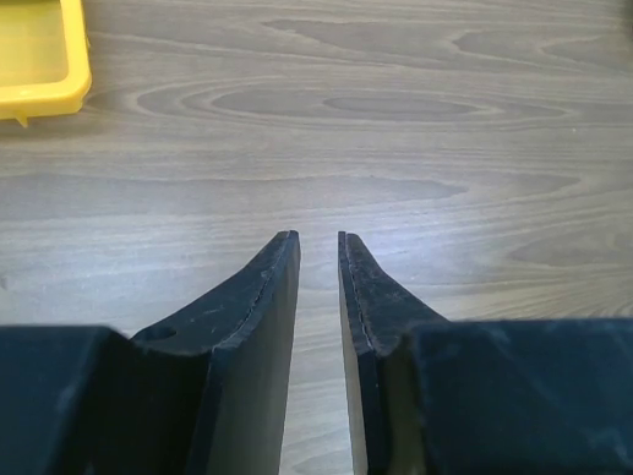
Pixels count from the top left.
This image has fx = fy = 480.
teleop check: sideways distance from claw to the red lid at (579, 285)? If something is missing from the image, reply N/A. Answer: N/A
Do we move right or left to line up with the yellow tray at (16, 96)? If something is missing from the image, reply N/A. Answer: left
